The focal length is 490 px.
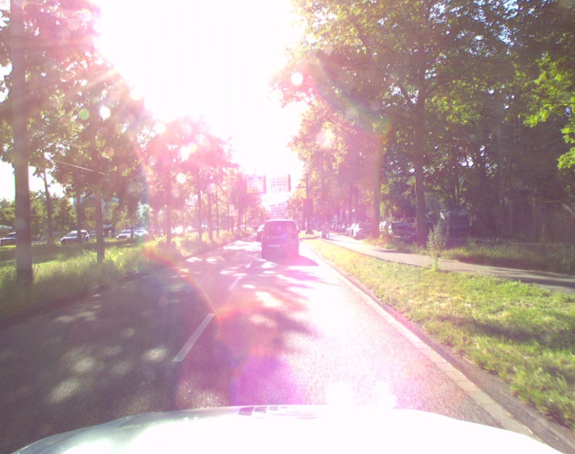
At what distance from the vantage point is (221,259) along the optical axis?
22795mm

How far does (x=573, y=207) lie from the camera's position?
29393mm

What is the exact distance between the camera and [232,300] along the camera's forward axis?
9.97m

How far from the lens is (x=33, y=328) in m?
7.45

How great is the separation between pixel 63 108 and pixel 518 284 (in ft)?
42.4

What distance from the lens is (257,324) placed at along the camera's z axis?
7.54m

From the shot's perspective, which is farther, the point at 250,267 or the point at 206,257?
the point at 206,257

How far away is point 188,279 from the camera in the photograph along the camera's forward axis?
1398cm

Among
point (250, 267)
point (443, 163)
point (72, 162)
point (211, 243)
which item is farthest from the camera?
point (443, 163)

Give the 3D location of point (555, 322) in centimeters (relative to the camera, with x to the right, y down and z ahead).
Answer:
(340, 120, 638)

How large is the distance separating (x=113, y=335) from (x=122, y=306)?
2599 mm

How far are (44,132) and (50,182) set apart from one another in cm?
899

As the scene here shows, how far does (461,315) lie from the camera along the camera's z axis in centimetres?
707

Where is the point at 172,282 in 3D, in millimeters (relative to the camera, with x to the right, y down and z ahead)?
(-3184, 1511, 13426)

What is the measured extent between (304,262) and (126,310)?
39.1 ft

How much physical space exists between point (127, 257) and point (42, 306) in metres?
9.96

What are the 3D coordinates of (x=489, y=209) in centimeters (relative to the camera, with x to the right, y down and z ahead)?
(1763, -157, 4360)

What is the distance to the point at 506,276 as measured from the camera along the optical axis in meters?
10.7

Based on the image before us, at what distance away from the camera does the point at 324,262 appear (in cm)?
1992

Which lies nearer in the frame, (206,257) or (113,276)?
(113,276)

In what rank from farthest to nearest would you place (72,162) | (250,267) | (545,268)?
(72,162) → (250,267) → (545,268)

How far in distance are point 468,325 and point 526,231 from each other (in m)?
32.5
